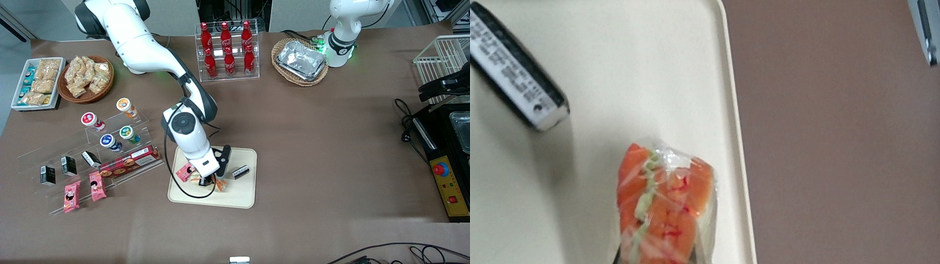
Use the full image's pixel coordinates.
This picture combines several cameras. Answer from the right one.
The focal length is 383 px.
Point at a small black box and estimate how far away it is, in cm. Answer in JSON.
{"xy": [506, 68], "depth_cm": 20.5}
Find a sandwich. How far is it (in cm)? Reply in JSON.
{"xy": [661, 231], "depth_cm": 14.1}
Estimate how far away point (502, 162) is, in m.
0.254
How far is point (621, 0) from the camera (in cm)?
27.8
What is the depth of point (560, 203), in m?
0.262
